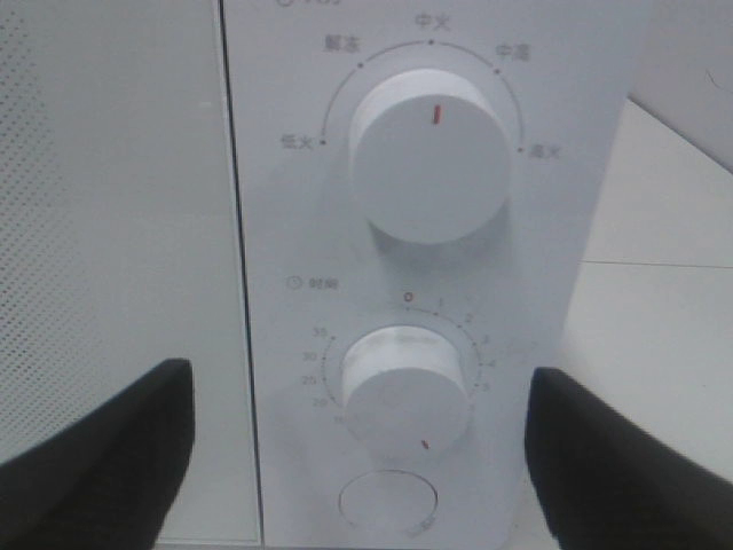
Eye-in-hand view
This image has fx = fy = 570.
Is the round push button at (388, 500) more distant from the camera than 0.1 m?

Yep

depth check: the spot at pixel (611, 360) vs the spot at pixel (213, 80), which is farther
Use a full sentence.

Between the spot at pixel (611, 360) and the spot at pixel (213, 80), the object deeper in the scene is the spot at pixel (611, 360).

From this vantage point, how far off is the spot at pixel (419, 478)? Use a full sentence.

Along the camera's viewing axis, the spot at pixel (419, 478) is 0.203 m out.

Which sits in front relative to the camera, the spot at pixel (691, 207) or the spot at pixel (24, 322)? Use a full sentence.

Of the spot at pixel (691, 207) and the spot at pixel (24, 322), the one in front from the camera's view is the spot at pixel (24, 322).

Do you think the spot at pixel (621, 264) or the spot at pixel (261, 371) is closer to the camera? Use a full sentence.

Comparing how far the spot at pixel (621, 264) and the spot at pixel (261, 371) are from the camera, the nearer is the spot at pixel (261, 371).

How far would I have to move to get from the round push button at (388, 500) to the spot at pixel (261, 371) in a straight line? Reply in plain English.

Straight-line distance, the round push button at (388, 500) to the spot at pixel (261, 371): 0.074 m.

